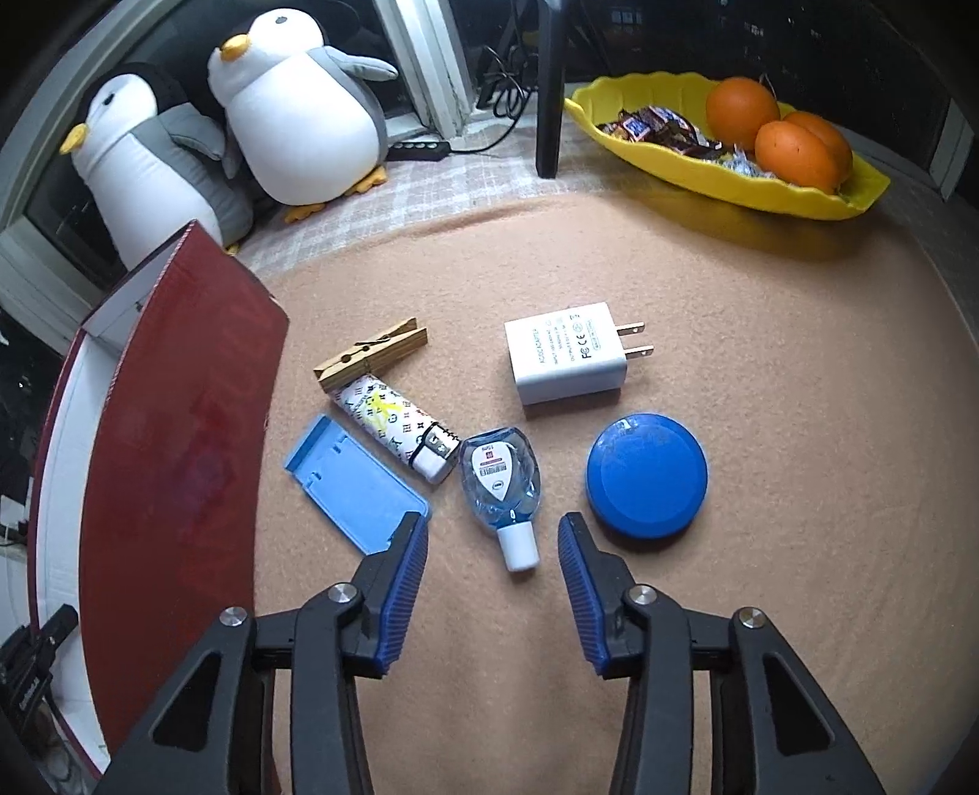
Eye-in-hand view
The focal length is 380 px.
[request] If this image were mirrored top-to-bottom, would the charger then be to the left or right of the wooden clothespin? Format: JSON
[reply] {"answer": "right"}
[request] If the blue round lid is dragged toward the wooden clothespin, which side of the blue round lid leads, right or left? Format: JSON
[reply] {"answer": "left"}
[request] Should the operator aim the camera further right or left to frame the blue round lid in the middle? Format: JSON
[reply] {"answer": "right"}
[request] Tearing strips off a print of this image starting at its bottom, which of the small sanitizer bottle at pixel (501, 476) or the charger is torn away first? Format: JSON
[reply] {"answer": "the small sanitizer bottle"}
